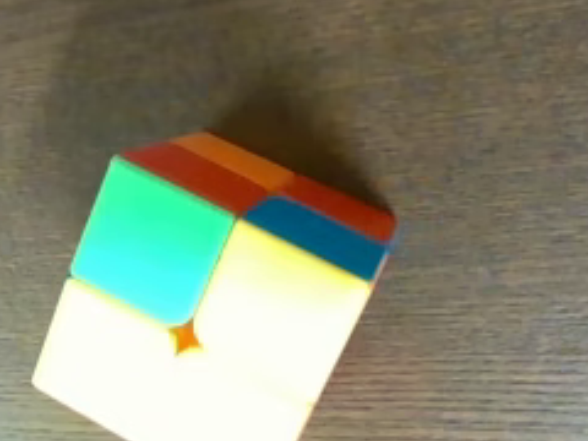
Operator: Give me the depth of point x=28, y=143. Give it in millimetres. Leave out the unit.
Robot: 194
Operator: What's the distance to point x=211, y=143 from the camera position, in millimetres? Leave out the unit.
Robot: 172
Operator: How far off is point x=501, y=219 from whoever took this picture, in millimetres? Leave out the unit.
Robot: 172
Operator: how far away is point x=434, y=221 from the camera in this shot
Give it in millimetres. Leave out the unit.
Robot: 175
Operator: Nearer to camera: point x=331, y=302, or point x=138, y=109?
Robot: point x=331, y=302
